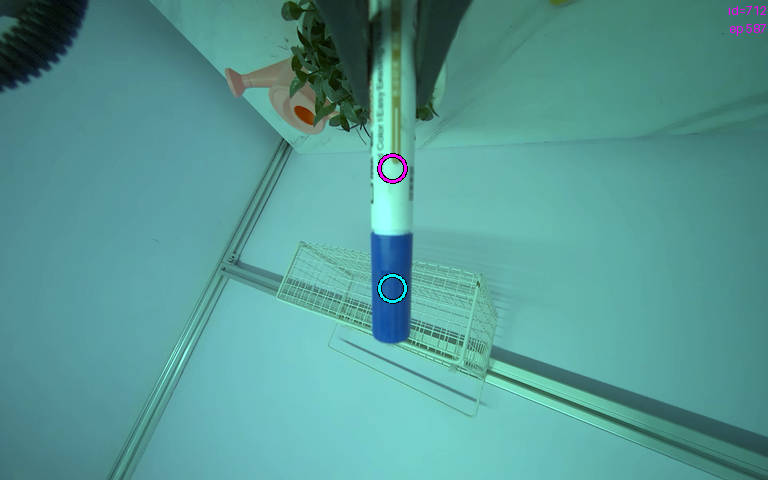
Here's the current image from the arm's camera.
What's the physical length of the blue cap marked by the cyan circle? 3.0 centimeters
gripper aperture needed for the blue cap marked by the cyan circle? 1.1 centimeters
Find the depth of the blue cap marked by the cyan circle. 7.6 centimeters
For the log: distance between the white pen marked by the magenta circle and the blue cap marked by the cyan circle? 3.1 centimeters
